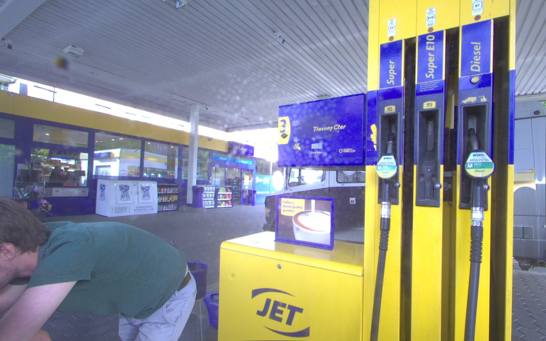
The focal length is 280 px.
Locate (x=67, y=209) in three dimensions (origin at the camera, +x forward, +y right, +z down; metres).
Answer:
(9.15, -6.75, 1.08)

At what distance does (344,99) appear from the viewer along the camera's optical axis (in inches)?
49.5

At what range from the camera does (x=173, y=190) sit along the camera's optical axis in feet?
39.3

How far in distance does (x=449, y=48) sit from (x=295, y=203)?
492 cm

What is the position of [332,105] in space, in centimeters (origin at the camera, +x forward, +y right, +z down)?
(130, 27, -31)

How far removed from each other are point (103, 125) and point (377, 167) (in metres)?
10.9

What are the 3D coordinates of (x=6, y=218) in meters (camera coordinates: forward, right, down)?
(7.75, -7.41, 1.15)

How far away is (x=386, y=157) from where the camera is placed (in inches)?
45.2

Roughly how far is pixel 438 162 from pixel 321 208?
4577mm

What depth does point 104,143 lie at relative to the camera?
13.7 metres

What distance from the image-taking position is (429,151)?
121 centimetres

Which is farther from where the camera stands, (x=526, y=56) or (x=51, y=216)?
(x=51, y=216)

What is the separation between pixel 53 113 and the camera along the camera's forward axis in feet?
28.6

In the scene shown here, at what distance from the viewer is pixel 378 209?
16.6 ft

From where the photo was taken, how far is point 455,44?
105 centimetres

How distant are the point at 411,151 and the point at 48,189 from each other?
35.1ft

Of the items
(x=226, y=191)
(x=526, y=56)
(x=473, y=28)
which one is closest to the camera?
(x=473, y=28)

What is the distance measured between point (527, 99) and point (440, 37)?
409mm

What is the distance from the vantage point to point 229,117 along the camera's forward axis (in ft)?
47.9

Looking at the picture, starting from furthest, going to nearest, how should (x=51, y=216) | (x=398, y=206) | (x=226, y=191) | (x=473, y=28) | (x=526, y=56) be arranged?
(x=226, y=191) → (x=51, y=216) → (x=398, y=206) → (x=526, y=56) → (x=473, y=28)

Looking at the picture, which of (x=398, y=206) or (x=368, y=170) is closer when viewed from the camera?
(x=368, y=170)

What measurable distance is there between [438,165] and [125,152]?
1705cm

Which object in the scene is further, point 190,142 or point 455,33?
point 190,142
